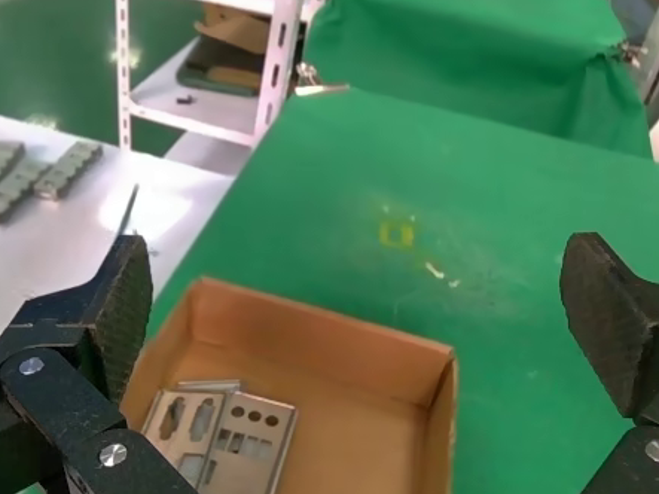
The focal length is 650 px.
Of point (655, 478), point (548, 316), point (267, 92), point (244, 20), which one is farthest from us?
point (244, 20)

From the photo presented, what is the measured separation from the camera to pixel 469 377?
47.6 centimetres

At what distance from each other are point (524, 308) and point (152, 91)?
4.314ft

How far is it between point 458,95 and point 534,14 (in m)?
0.209

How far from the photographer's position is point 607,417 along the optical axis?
0.472m

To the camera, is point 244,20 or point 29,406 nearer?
point 29,406

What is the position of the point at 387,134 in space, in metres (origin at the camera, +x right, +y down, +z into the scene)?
(0.066, -0.130, 0.743)

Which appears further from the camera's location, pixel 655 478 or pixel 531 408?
pixel 531 408

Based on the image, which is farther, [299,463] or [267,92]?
[267,92]

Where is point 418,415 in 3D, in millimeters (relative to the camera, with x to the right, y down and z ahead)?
(58, 110, 433)

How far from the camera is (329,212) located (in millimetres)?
604

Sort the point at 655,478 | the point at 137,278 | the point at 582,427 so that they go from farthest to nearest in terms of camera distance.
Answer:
1. the point at 582,427
2. the point at 137,278
3. the point at 655,478

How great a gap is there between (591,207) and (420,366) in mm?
371

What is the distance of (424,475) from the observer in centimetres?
39.1

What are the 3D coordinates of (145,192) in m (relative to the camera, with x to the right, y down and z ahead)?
(-0.221, -0.065, 0.764)

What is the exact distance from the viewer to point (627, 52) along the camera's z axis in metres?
1.200

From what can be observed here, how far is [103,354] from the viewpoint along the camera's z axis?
0.394 ft

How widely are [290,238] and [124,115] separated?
1.170 metres

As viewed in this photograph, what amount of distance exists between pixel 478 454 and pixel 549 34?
3.214ft

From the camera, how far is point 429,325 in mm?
510

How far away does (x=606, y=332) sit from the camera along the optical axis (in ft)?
0.451

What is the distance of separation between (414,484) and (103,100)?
76.34 inches

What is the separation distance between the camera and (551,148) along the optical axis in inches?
31.15
